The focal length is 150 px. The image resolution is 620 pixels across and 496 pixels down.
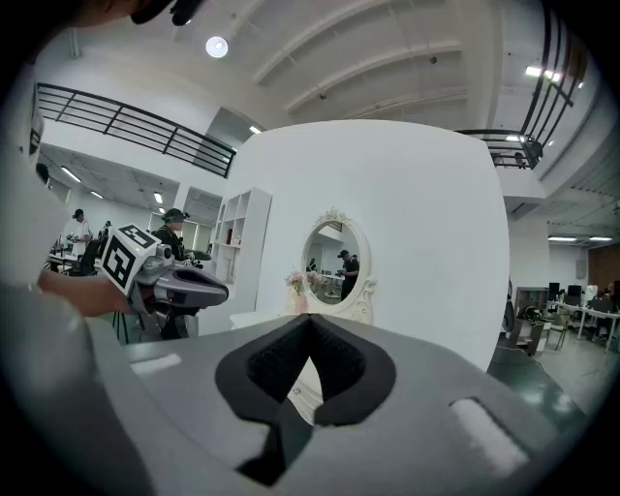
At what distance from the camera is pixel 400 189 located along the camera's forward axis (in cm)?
74.3

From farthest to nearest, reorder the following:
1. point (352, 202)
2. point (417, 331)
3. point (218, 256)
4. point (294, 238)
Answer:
point (218, 256) > point (294, 238) > point (352, 202) > point (417, 331)

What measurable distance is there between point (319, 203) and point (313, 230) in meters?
0.22

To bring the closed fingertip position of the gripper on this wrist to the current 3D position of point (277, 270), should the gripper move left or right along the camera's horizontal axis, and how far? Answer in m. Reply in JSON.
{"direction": "left", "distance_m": 0.287}

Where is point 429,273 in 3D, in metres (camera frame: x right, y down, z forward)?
(0.598, 0.138, 0.606)

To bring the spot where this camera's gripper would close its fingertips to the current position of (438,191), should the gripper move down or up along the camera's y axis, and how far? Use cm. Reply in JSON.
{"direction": "up", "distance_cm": 34.9}

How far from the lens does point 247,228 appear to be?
1.34 metres

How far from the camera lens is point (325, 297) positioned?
96.7cm

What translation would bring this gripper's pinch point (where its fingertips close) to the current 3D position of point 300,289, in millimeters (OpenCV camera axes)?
(-57, 247, 885)

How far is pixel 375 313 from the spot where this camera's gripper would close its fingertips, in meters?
0.81

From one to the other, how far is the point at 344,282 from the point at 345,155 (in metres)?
0.94

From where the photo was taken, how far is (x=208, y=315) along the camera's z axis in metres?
1.06

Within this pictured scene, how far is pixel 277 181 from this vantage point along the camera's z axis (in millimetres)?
1520

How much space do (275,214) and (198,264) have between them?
167.2 cm

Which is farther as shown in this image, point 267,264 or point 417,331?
point 267,264

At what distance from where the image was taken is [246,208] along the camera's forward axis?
4.728 ft

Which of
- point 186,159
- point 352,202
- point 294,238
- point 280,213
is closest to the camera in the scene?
point 352,202

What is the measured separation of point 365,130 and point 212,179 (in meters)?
3.20

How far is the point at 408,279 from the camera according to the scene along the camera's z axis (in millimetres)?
668

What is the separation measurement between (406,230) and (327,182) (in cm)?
67.4

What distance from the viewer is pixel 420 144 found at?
2.206 ft

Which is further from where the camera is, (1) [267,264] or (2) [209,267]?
(2) [209,267]

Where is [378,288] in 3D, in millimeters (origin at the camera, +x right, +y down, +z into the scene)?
(382, 236, 758)

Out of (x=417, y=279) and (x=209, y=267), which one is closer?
(x=417, y=279)

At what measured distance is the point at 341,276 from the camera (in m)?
0.92

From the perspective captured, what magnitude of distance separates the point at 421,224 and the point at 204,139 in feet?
14.11

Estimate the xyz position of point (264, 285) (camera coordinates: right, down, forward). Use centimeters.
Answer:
(-44.4, 38.6, 138.0)
